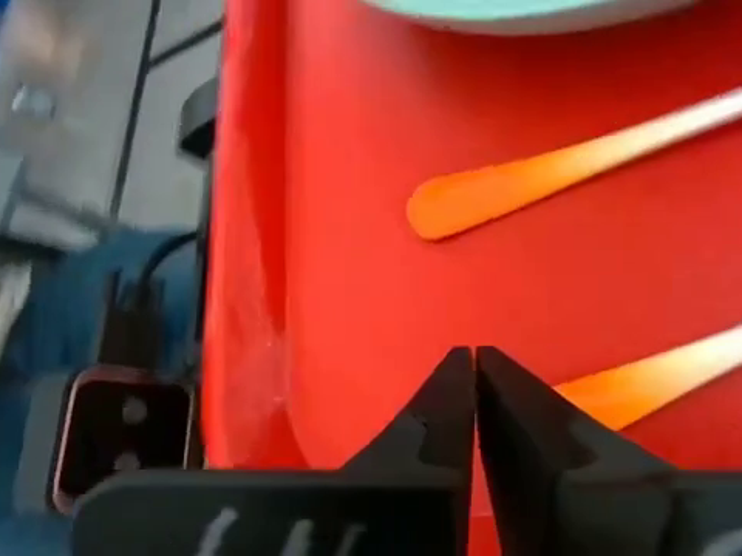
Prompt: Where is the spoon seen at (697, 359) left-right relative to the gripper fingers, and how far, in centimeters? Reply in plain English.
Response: The lateral shift required before the jaws line up with the spoon seen at (697, 359) is 5.3 centimeters right.

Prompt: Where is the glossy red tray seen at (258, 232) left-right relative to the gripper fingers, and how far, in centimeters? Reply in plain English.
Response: The lateral shift required before the jaws line up with the glossy red tray seen at (258, 232) is 7.2 centimeters left.

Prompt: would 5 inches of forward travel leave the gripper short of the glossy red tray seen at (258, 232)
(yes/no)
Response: No

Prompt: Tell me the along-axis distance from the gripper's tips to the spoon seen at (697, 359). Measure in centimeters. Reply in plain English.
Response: Along the tool axis, the spoon seen at (697, 359) sits beyond the tool tip by 0.6 centimeters.

